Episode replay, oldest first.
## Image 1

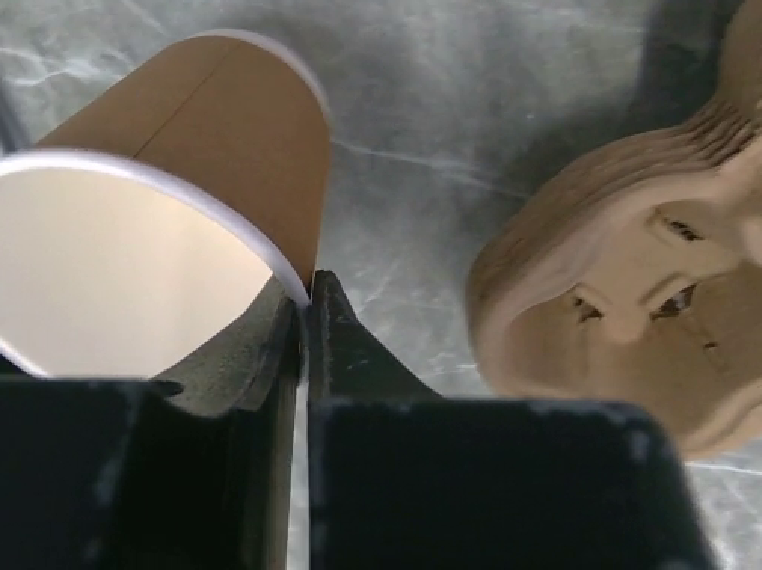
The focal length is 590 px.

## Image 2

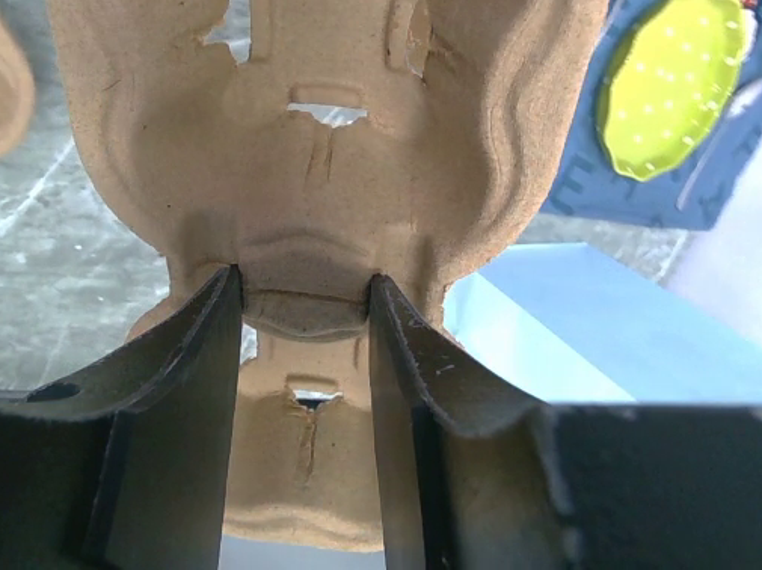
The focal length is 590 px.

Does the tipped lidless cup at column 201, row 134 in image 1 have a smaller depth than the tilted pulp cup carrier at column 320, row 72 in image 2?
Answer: Yes
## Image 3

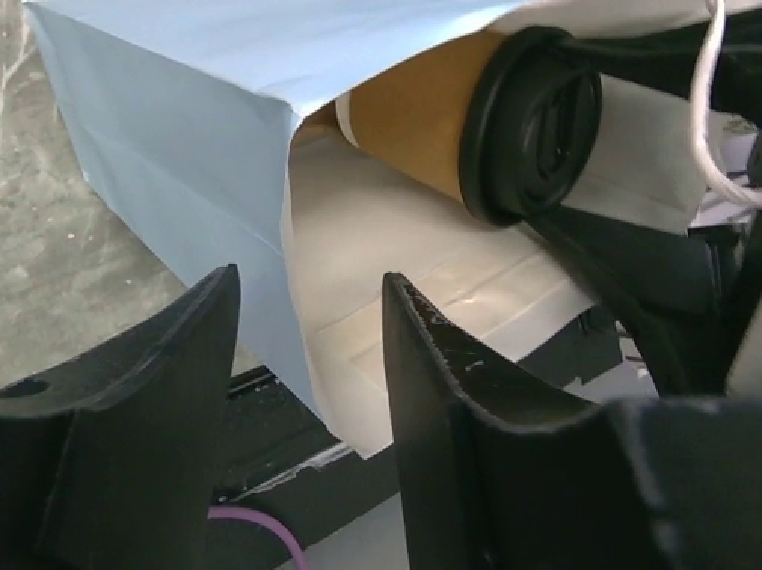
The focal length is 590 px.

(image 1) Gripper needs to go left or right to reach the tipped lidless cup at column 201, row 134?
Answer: left
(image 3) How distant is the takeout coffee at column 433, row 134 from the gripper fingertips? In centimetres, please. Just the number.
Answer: 11.7
